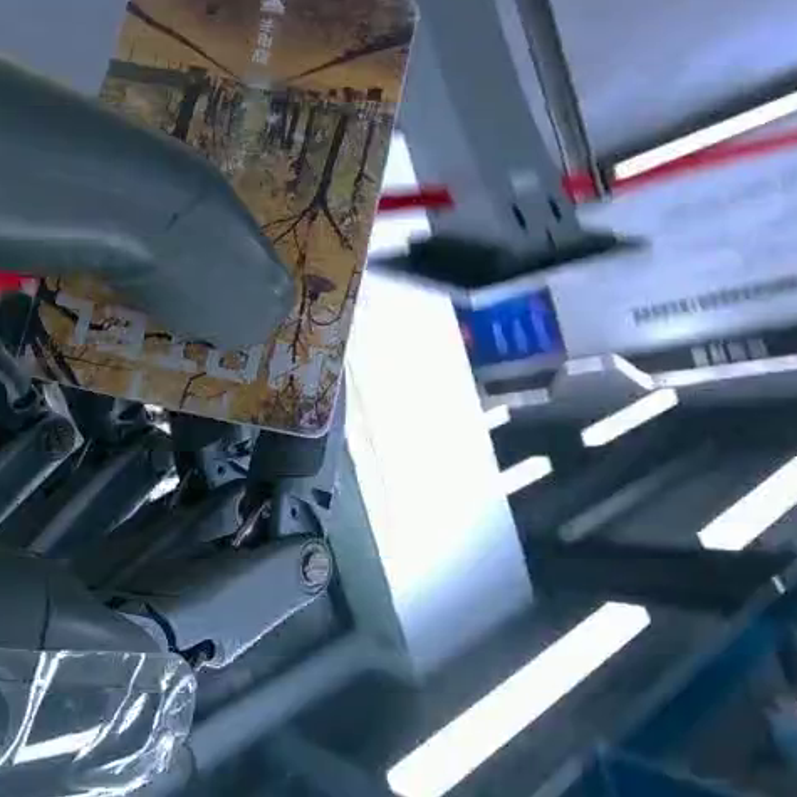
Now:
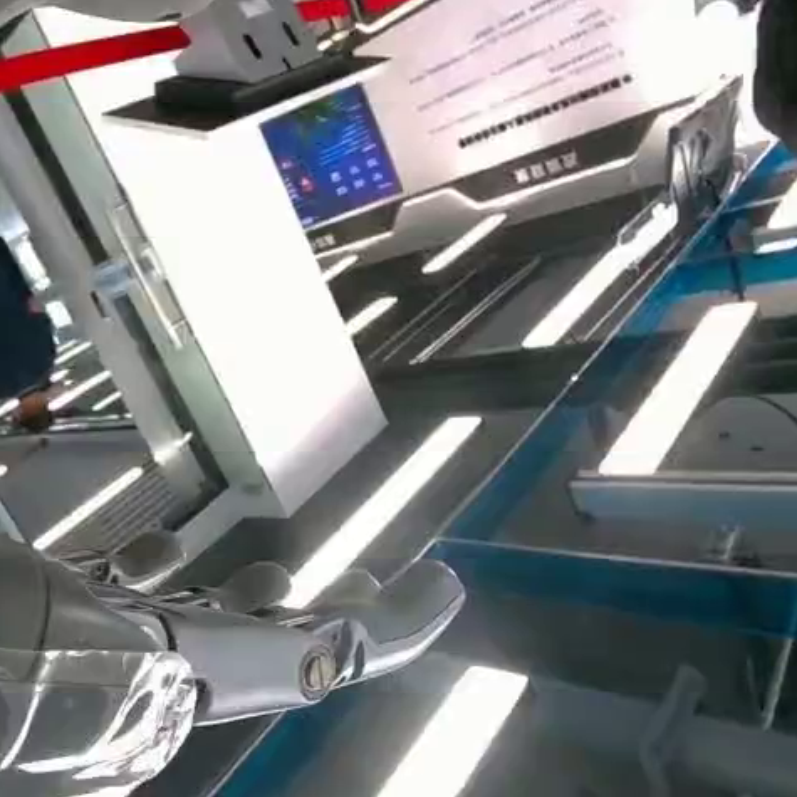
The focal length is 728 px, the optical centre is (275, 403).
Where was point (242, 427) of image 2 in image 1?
[381, 563]
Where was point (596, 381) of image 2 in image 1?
[793, 598]
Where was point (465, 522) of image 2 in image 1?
[634, 732]
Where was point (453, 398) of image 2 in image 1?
[613, 586]
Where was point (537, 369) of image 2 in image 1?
[714, 571]
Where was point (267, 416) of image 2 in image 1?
[412, 559]
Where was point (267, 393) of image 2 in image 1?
[414, 542]
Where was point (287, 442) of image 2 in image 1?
[430, 596]
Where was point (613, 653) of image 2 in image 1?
out of view
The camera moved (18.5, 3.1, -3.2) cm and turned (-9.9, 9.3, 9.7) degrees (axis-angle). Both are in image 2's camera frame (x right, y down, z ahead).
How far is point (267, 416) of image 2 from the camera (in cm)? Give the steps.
Match in image 1: (412, 559)
Lens distortion: small
Corrected for the turn = (412, 559) rotated by (9.9, -9.3, -9.7) degrees = (304, 415)
Disparity in x = 304 − 267 = 37 px
Pixels from centre = 304 − 275 = 29 px
Depth = (focal length × move right − pixels from centre × move ahead) / disparity = (728 × 18.5 − 29 × (-3.2)) / 37 = (13468 − (-92.8)) / 37 = 13560.8 / 37 = 366.5 cm
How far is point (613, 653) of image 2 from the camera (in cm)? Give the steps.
Match in image 1: out of view, so can't triangulate
Estimated depth ≈ 220.9 cm
